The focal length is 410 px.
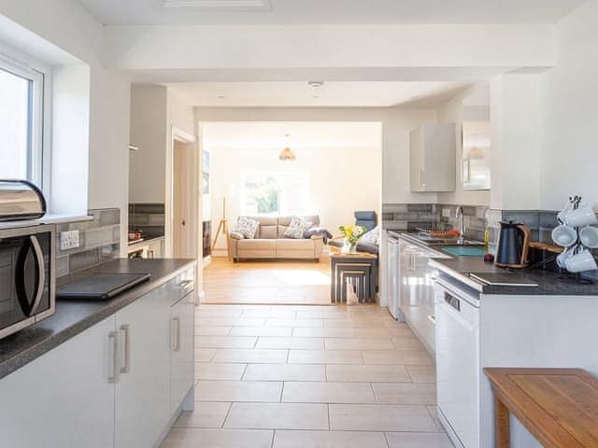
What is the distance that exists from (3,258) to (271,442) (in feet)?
5.21

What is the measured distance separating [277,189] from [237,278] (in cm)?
329

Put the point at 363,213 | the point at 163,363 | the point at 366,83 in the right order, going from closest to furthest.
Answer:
the point at 163,363 < the point at 366,83 < the point at 363,213

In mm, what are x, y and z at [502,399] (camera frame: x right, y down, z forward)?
(805, 697, 1628)

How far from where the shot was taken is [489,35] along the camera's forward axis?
2525 millimetres

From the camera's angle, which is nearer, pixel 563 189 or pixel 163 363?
pixel 163 363

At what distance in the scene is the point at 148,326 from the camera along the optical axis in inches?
70.1

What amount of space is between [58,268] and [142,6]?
1.50m

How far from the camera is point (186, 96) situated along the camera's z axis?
4.38 m

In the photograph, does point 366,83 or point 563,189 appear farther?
point 366,83

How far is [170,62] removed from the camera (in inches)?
101

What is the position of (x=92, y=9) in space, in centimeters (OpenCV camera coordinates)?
(-119, -123, 236)

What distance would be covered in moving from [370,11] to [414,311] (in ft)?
8.01

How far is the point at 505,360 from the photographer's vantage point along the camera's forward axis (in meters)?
1.80

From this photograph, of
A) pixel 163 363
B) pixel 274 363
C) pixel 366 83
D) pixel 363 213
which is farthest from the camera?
pixel 363 213

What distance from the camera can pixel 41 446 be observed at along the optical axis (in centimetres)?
110

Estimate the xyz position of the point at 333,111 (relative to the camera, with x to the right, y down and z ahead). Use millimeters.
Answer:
(409, -1350, 4930)

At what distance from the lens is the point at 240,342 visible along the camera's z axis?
11.9 ft

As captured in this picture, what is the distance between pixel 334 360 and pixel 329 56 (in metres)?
2.21

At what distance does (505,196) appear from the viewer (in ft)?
8.93

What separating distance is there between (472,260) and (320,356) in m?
1.44

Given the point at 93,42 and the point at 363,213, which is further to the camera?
the point at 363,213

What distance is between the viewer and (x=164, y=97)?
3.99 metres
